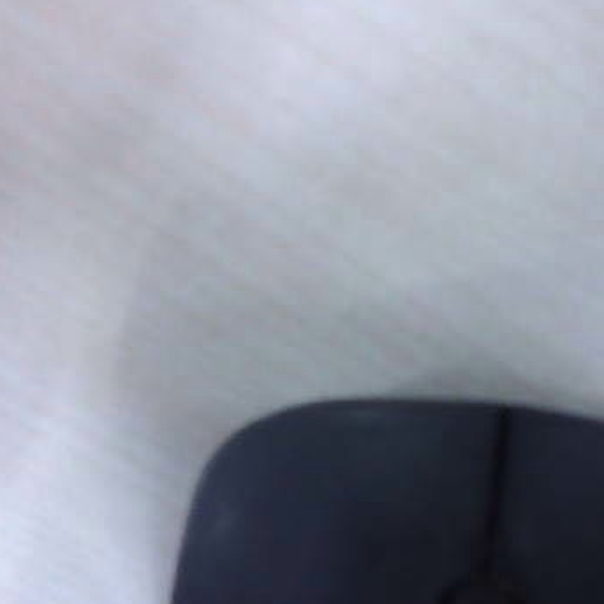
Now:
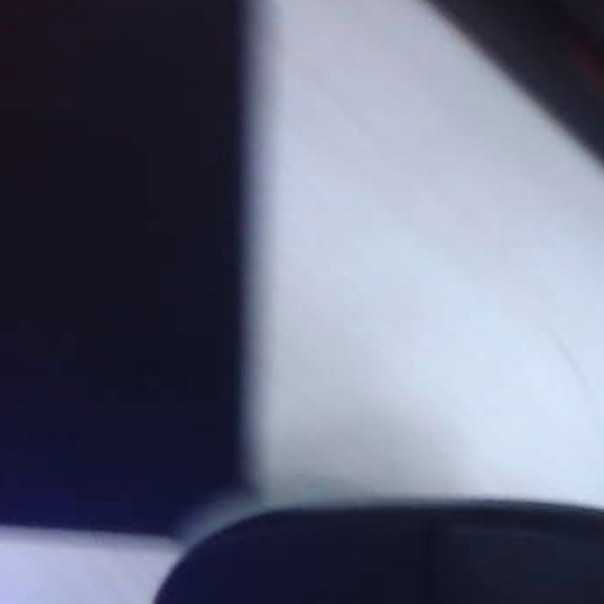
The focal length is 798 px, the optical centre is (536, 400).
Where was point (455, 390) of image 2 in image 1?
out of view
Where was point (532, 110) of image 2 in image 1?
out of view
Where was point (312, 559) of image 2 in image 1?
on the gripper
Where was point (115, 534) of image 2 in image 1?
out of view
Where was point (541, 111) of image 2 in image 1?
out of view
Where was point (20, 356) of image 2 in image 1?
out of view
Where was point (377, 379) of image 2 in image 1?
out of view
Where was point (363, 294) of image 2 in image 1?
out of view
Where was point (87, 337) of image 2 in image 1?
out of view
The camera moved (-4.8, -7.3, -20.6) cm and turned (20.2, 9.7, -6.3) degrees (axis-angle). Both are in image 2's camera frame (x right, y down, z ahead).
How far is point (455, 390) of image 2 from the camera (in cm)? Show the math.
Match in image 1: out of view, so can't triangulate
Depth: about 27.4 cm
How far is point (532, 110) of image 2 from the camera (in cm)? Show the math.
Match in image 1: out of view, so can't triangulate
Depth: about 26.5 cm
